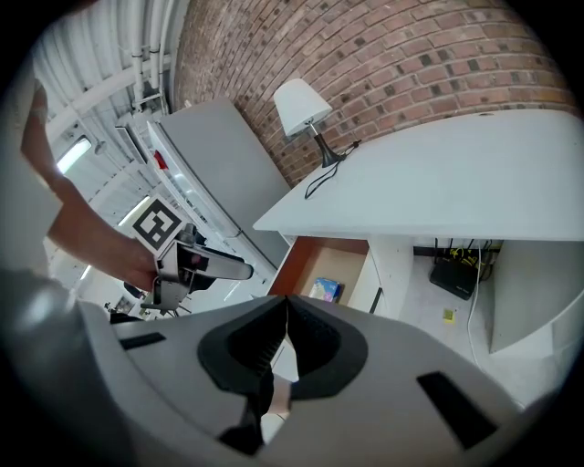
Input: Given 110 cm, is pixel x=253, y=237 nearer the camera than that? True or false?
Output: true
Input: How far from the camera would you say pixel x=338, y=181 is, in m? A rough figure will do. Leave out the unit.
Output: 0.33
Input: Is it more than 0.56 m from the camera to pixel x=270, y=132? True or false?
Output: true
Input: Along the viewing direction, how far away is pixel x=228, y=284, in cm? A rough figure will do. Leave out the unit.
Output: 208
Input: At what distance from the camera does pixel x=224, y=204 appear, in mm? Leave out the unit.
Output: 732
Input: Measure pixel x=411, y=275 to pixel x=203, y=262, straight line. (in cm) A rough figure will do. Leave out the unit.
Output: 98
